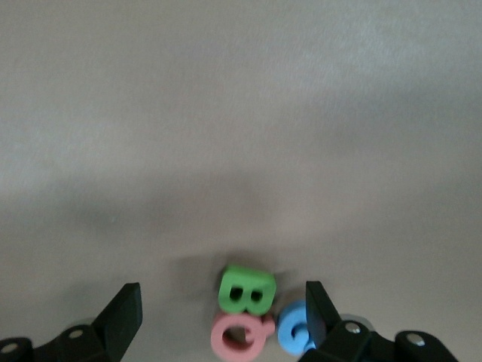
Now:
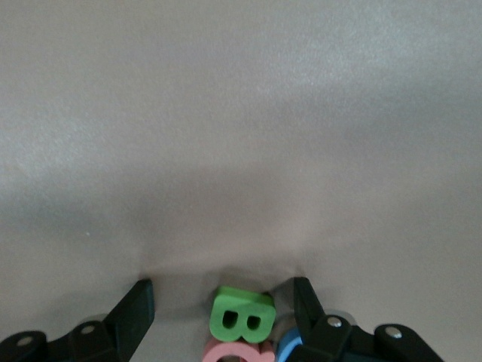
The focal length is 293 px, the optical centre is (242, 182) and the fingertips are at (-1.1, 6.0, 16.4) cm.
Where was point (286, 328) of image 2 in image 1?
[286, 302]
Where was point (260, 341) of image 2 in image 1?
[262, 313]
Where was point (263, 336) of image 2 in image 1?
[265, 308]
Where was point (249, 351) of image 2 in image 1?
[253, 323]
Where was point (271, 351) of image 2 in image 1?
[272, 322]
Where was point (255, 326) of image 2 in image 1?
[258, 300]
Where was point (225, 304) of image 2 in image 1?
[231, 280]
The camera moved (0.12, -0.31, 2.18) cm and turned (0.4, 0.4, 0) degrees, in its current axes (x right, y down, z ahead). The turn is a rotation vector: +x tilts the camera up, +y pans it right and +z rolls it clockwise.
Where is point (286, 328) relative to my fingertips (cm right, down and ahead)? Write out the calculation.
Match in image 1: (286, 302)
Lens distortion: small
Without the rotation = (286, 302) rotated by (-0.4, -0.4, 0) degrees = (284, 304)
Shift in y = 304 - 328 = -24 px
Pixels from centre = 304 - 182 = 122 px
Depth = (focal length * move down - pixels from centre * move ahead) / shift = (293 * (-0.31) - 122 * 2.18) / (-24) = (-90.83 - 265.96) / (-24) = -356.79 / (-24) = 14.9 cm
Right of the camera = (x - centre x) * depth / focal length = (286 - 242) * 14.9 / 293 = 2.2 cm
Down from the camera = (y - centre y) * depth / focal length = (328 - 182) * 14.9 / 293 = 7.4 cm
From the fingertips = (right, down, depth) - fingertips = (2.2, 7.4, 14.9) - (-1.1, 6.0, 16.4) = (3.3, 1.4, -1.5) cm
Is that point where the fingertips would close? maybe
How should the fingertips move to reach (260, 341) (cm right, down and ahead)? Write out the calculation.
Match in image 1: (262, 313)
Lens distortion: small
Without the rotation = (262, 313) rotated by (-0.4, -0.4, 0) degrees = (260, 315)
Shift in y = 315 - 341 = -26 px
Pixels from centre = 315 - 182 = 133 px
Depth = (focal length * move down - pixels from centre * move ahead) / shift = (293 * (-0.31) - 133 * 2.18) / (-26) = (-90.83 - 289.94) / (-26) = -380.77 / (-26) = 14.6 cm
Right of the camera = (x - centre x) * depth / focal length = (260 - 242) * 14.6 / 293 = 0.9 cm
Down from the camera = (y - centre y) * depth / focal length = (341 - 182) * 14.6 / 293 = 7.9 cm
From the fingertips = (right, down, depth) - fingertips = (0.9, 7.9, 14.6) - (-1.1, 6.0, 16.4) = (2.0, 1.9, -1.8) cm
Is that point where the fingertips would close? no
